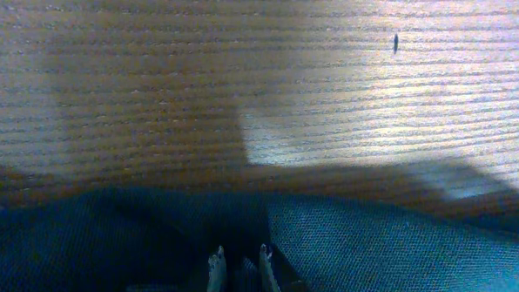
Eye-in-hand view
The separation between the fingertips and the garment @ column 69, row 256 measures 52 mm.
